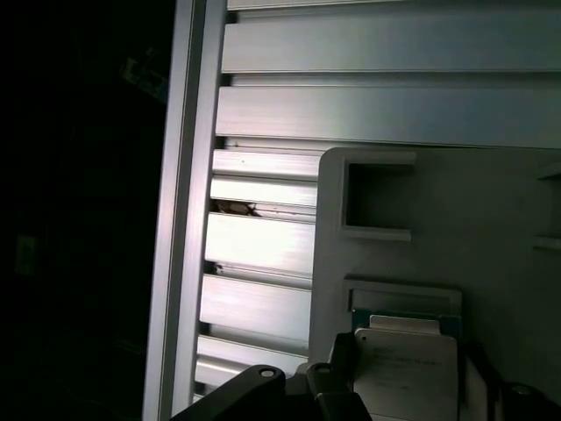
> what is distance between point (445, 157) and the cpu located at (408, 373)
In cm, please. Leave out the unit.
10.4
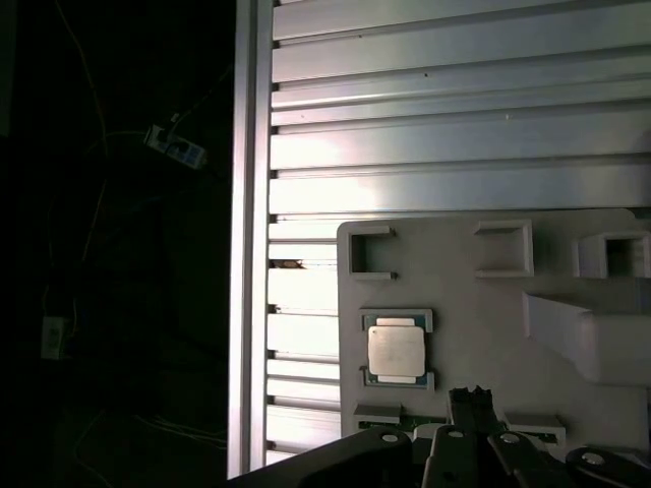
> what is distance between the cpu located at (395, 352) and point (427, 399)
In cm, please. Leave out the unit.
4.4
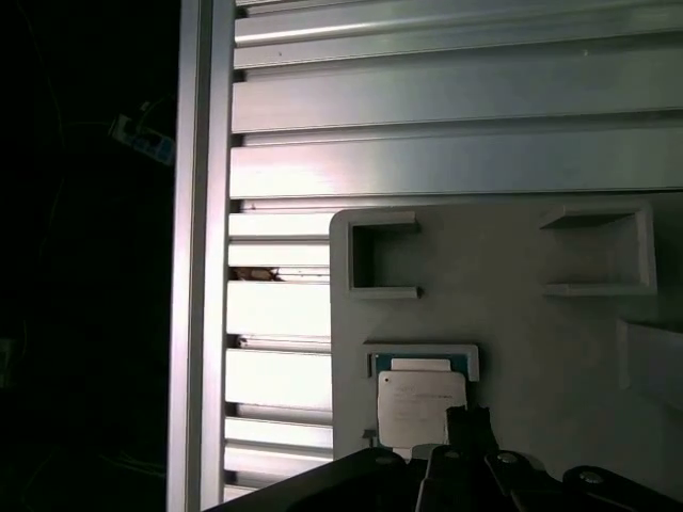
> what is distance between the cpu located at (422, 411) and point (148, 490)
In cm, please. Leave out the unit.
128.1
